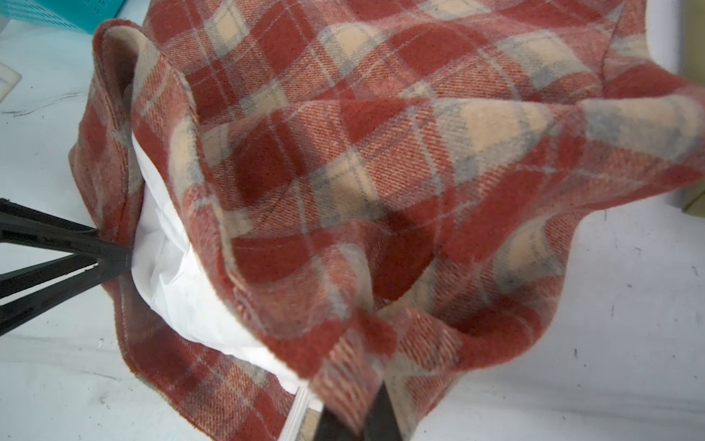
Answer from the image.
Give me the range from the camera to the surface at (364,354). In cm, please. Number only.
7.7
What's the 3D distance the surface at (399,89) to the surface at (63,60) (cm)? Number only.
40.5
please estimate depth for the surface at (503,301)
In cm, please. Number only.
16.5
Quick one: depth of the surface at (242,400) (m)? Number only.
0.181
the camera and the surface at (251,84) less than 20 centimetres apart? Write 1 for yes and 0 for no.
0
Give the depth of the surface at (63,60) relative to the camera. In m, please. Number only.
0.328
